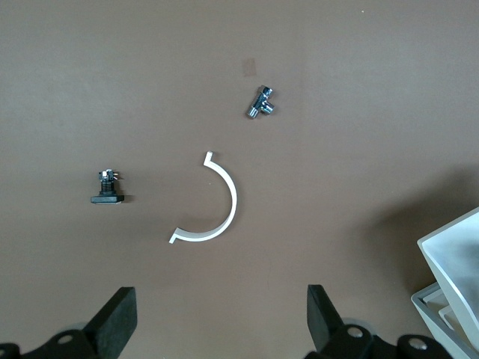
Which way to the small metal fitting at (262, 102) from the tool tip, left or right?
right
How much more must the gripper move forward for its fingers to be level with the small metal fitting at (262, 102) (centimeters)? Digits only.
36.5
Teleop check: in the wrist view, should I jog up or down to line up with the small metal fitting at (262, 102), and how far (centimeters)? Digits only. Positive means down.
-17.2
